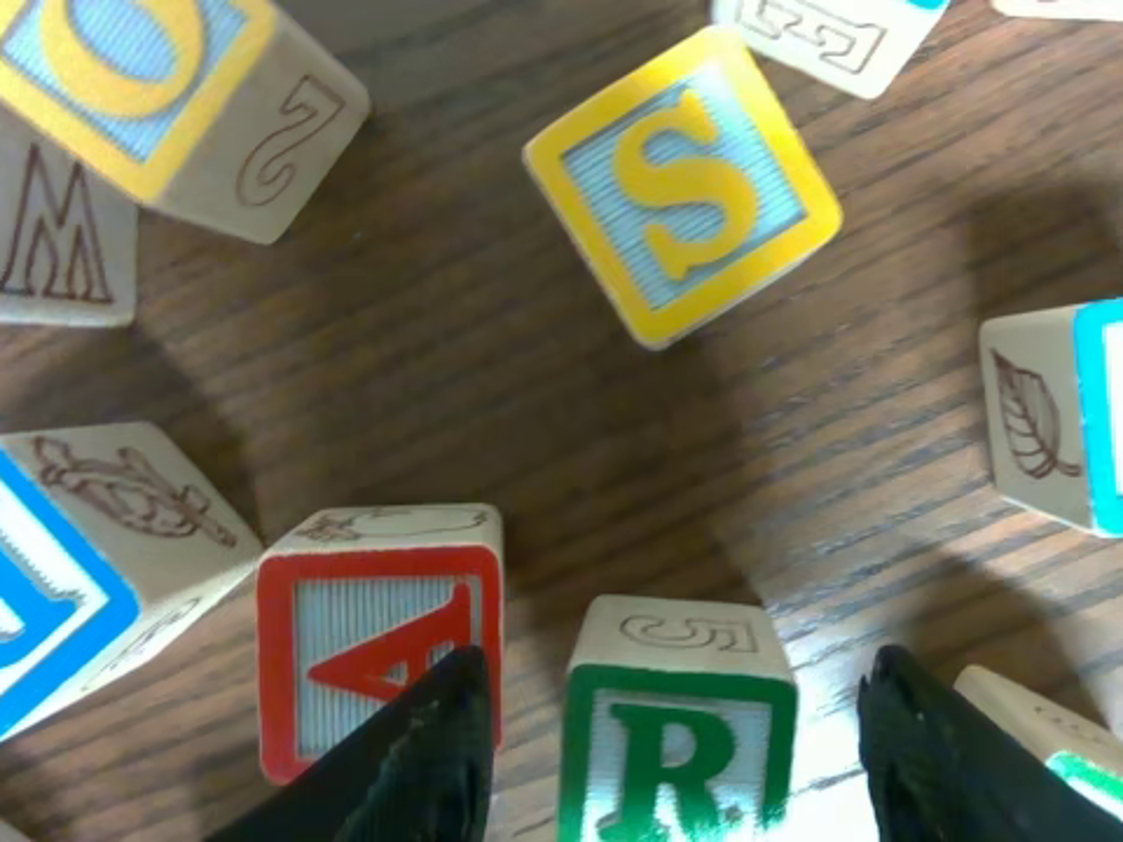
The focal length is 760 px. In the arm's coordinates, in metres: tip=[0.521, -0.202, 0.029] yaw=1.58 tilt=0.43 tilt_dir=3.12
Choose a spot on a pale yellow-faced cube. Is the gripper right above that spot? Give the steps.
Pale yellow-faced cube: at (24, 221)
Where the gripper would land: (665, 686)
Error right in the picture ≈ -0.086 m
Error up in the picture ≈ 0.060 m
Picture right, in the arm's axes = (cos(yaw), sin(yaw)) = (cos(1.58), sin(1.58)) = (-0.009, 1.000)
Picture up, in the arm's axes = (-sin(yaw), cos(yaw)) = (-1.000, -0.009)
Move = error right × picture right + error up × picture up = -0.086 × (-0.009, 1.000) + 0.060 × (-1.000, -0.009) = (-0.059, -0.087) m
Target = tip + move = (0.521, -0.202) + (-0.059, -0.087) = (0.462, -0.289) m
Length of the move = √((-0.059)² + (-0.087)²) = 0.105 m
Lined up (within 0.02 m)? 0.105 ≥ 0.02, so no
